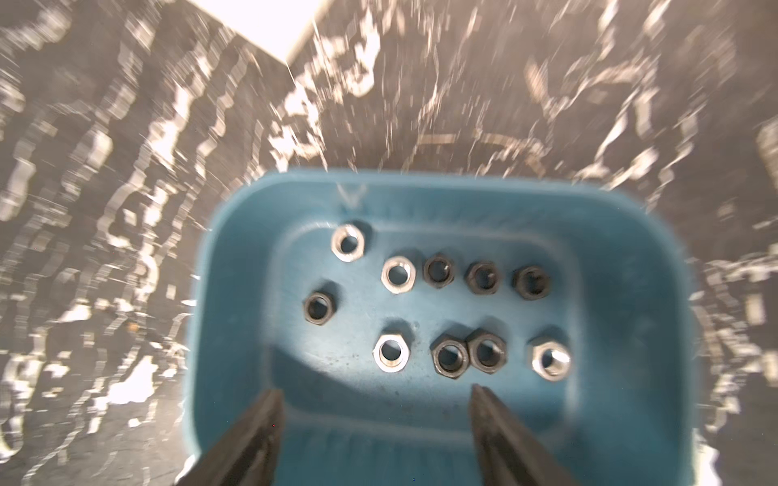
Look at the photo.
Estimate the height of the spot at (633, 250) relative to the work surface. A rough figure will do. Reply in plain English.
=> The spot at (633, 250) is 2 inches above the work surface.
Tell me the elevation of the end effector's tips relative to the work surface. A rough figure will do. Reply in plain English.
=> The fingertips are 4 inches off the work surface.
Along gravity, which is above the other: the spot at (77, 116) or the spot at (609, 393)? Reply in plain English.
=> The one that's higher is the spot at (609, 393).
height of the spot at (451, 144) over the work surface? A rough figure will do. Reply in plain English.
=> The spot at (451, 144) is 0 inches above the work surface.
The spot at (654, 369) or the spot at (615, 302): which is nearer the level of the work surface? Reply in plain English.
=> Of the spot at (654, 369) and the spot at (615, 302), the spot at (615, 302) is lower.
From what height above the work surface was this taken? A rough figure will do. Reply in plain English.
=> The camera is 8 inches above the work surface.
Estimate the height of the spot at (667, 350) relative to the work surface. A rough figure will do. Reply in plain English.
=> The spot at (667, 350) is 2 inches above the work surface.
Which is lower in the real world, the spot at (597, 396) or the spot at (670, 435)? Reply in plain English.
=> Of the spot at (597, 396) and the spot at (670, 435), the spot at (597, 396) is lower.
